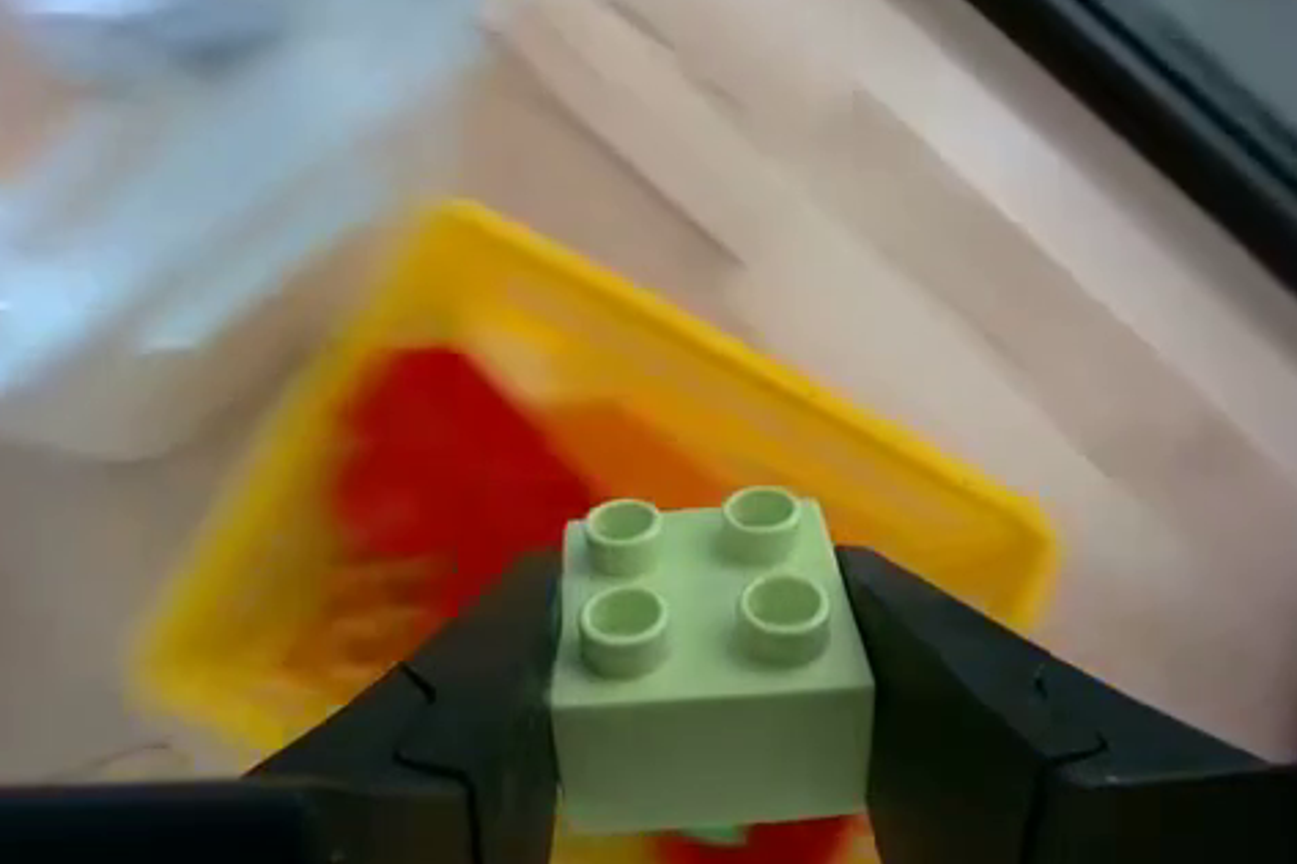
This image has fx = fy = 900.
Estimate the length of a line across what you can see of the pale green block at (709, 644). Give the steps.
Real size ~ 3.5 cm
Edge pixels: (704, 511), (718, 826)
Size in the image = sqrt((718 - 704)**2 + (826 - 511)**2) = 315 px
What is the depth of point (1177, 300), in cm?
27.6
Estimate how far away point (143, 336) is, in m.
0.162
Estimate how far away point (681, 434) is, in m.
0.207
